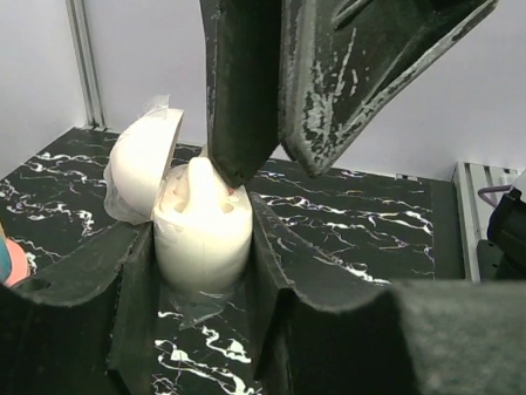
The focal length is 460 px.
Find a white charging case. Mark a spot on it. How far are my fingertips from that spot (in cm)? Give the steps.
Where the fingertips would meet: pixel (202, 204), depth ~ 14.9 cm
White charging case: pixel (202, 240), depth ~ 9.9 cm
Ahead = object depth - fingertip depth = 9.9 - 14.9 = -5.0 cm
Right of the fingertips ~ 0.1 cm
Down from the fingertips ~ 0.1 cm
Distance = sqrt(ahead**2 + right**2 + down**2) = sqrt((-5.0)**2 + 0.1**2 + 0.1**2) = 5.0 cm
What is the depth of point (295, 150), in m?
0.098
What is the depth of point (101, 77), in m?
0.978
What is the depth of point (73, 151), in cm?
89.0
